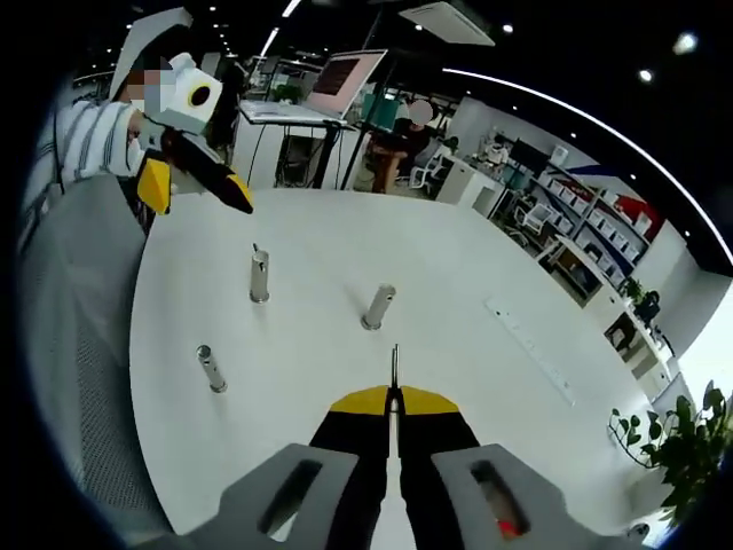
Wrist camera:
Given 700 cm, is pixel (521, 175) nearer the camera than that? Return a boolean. true
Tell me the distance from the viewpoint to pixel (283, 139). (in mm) 1580 mm
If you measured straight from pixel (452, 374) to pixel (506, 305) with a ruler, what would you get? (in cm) 27.4 cm
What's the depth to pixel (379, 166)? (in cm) 205.2 cm
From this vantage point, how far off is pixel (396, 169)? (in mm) 2095 mm
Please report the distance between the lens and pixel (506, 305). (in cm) 48.8 cm
